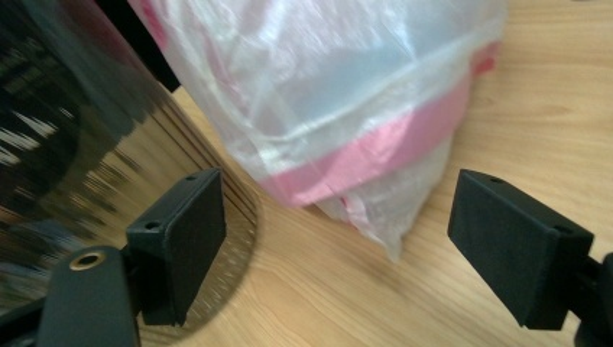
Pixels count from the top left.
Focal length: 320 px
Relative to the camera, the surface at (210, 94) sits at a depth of 18.4 cm.
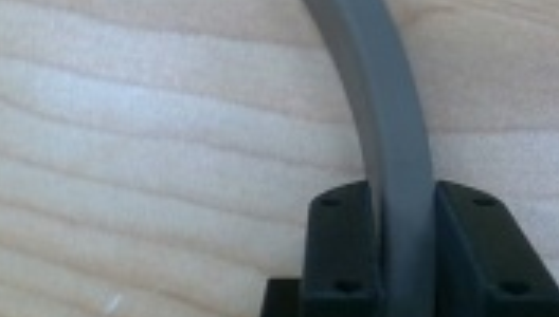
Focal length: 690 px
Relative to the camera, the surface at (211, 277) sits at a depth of 11.4 cm.
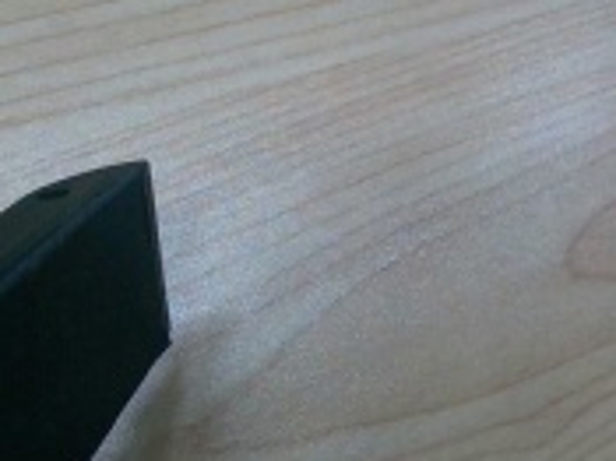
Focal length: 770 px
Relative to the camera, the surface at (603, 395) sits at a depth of 10.1 cm.
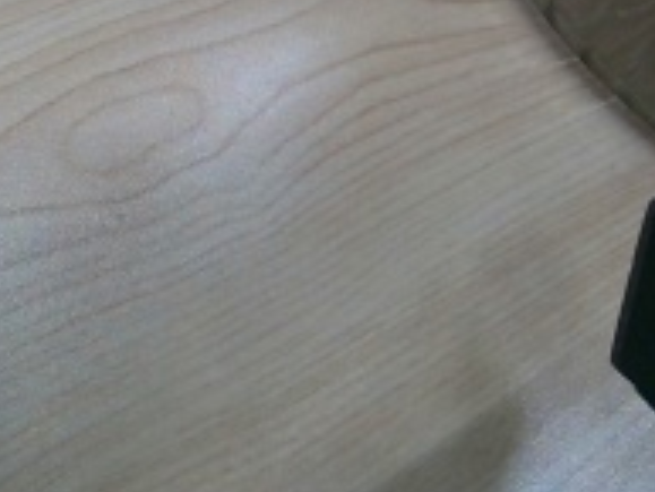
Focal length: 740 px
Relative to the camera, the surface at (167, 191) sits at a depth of 11.0 cm.
